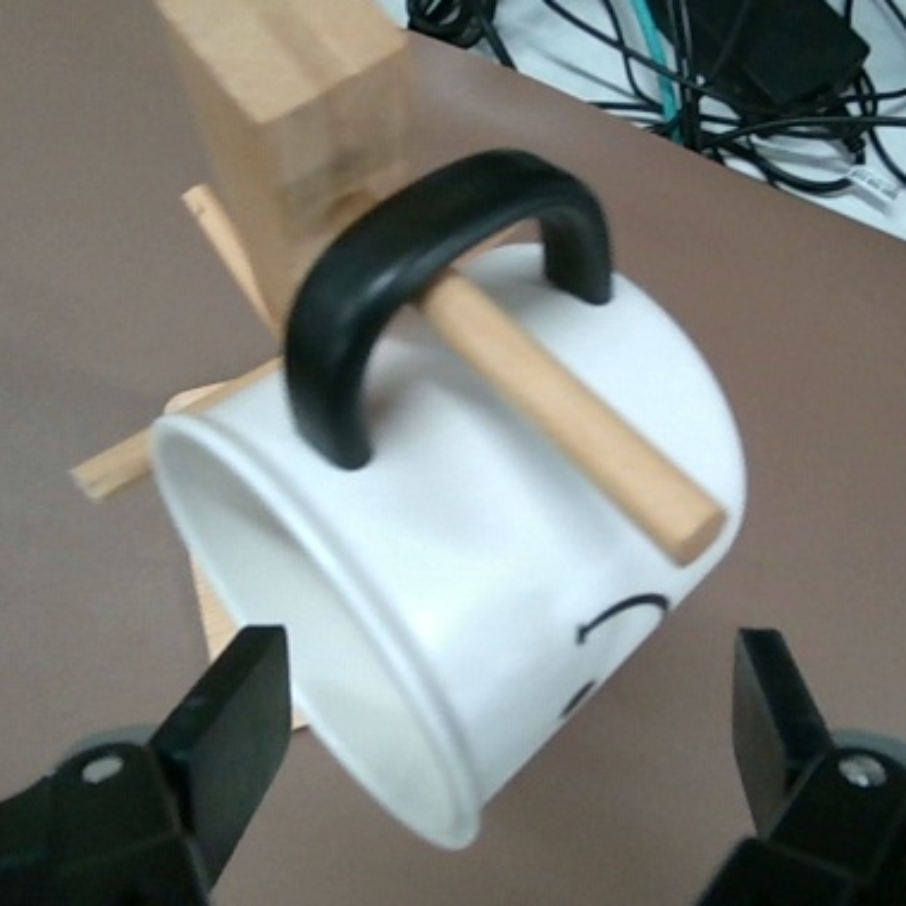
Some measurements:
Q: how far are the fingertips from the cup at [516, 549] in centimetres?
3.3 cm
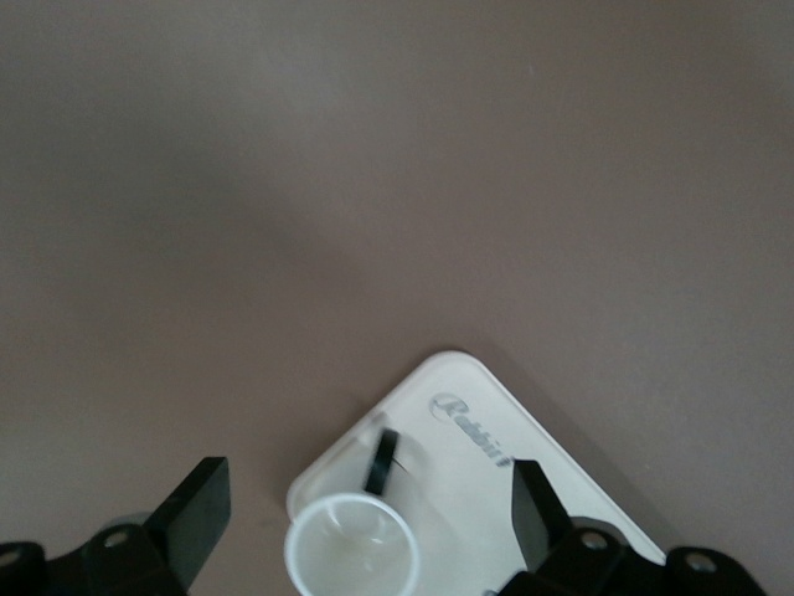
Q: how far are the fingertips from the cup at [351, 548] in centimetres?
28.2 cm
